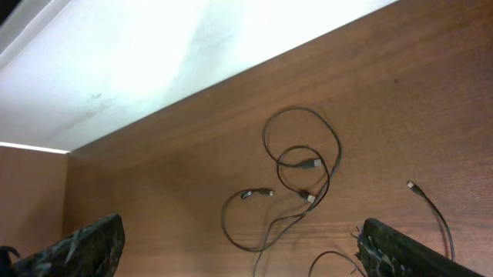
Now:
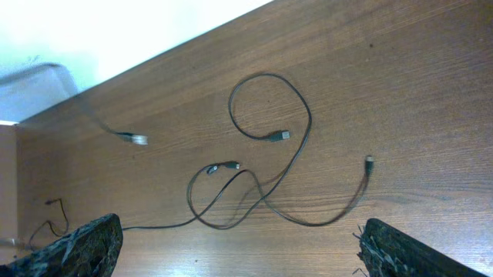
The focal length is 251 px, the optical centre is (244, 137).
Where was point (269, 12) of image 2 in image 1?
[299, 54]
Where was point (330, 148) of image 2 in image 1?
[361, 176]
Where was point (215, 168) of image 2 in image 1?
[249, 193]
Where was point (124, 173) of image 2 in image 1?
[163, 198]
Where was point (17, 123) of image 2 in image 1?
[69, 152]
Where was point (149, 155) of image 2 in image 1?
[187, 182]
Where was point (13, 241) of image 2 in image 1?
hidden
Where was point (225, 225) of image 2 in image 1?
[256, 247]
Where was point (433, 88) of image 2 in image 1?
[459, 119]
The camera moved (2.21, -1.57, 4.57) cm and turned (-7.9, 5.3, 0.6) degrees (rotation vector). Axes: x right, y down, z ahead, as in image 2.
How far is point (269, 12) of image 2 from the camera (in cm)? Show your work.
In image 1: (299, 54)
Lens distortion: small
With the camera's turn undone = (299, 54) rotated by (7.9, -5.3, -0.6) degrees = (276, 15)
Disparity in x = 276 - 269 = 7 px, too small to triangulate
Estimated depth ≈ 51.0 cm
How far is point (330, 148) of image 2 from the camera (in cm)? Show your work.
In image 1: (361, 176)
Lens distortion: small
With the camera's turn undone = (361, 176) rotated by (7.9, -5.3, -0.6) degrees = (333, 139)
Disparity in y = 139 - 148 = -9 px, too small to triangulate
Estimated depth ≈ 43.5 cm
